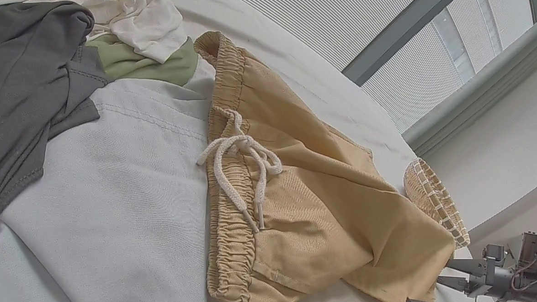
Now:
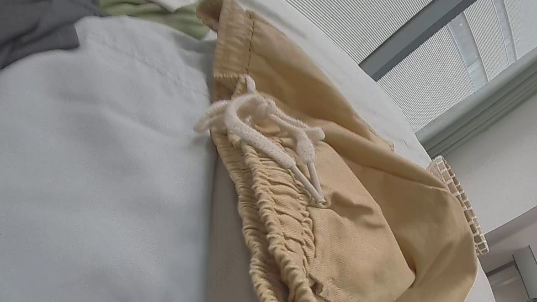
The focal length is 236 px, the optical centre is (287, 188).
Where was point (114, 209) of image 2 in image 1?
[142, 232]
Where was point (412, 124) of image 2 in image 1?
[400, 123]
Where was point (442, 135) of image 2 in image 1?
[431, 131]
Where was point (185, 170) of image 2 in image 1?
[185, 199]
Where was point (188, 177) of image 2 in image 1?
[188, 204]
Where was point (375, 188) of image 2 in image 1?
[337, 198]
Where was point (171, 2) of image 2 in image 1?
[161, 54]
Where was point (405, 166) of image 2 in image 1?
[361, 176]
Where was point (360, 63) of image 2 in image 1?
[345, 68]
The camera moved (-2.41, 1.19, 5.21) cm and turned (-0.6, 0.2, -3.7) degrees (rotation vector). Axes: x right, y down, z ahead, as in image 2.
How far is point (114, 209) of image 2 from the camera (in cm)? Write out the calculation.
Same point in image 1: (142, 232)
Lens distortion: too large to triangulate
Estimated depth ≈ 8.3 cm
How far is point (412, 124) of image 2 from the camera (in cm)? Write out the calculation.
Same point in image 1: (400, 123)
Lens distortion: too large to triangulate
Estimated depth ≈ 165.3 cm
